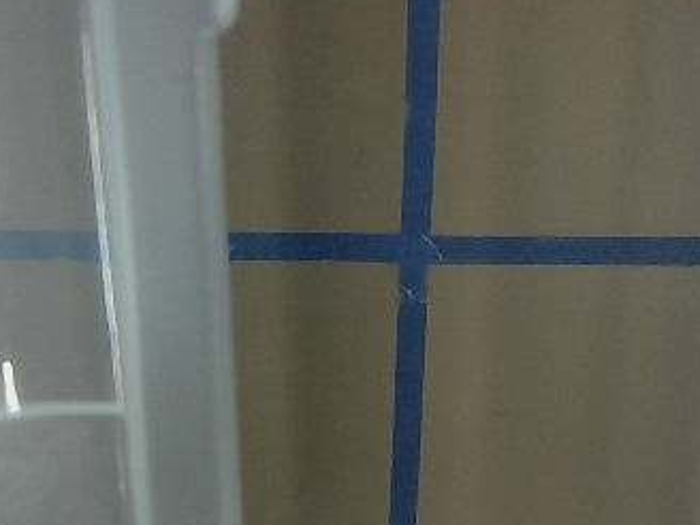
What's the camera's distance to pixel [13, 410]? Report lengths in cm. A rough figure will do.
Roughly 34 centimeters.
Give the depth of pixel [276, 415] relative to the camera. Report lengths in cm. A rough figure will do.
Roughly 35 centimeters.
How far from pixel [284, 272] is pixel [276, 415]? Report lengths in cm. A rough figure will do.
Roughly 5 centimeters.
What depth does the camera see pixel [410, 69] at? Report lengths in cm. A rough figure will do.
Roughly 31 centimeters.
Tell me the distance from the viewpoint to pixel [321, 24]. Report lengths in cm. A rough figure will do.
Roughly 30 centimeters.
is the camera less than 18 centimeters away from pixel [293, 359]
No.
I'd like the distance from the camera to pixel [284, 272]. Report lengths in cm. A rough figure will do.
Roughly 33 centimeters.
